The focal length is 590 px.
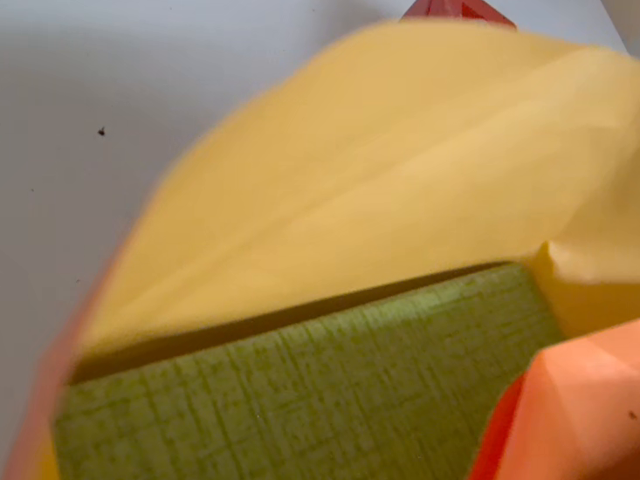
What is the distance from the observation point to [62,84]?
255 millimetres

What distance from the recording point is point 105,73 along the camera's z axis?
0.886 feet

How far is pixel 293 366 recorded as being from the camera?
4.46 inches

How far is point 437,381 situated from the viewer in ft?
0.413

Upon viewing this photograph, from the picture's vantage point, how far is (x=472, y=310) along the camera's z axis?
0.138m

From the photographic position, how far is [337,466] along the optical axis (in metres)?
0.107

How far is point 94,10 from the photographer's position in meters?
0.283

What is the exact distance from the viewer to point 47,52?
0.848 ft

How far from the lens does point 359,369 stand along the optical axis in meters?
0.119
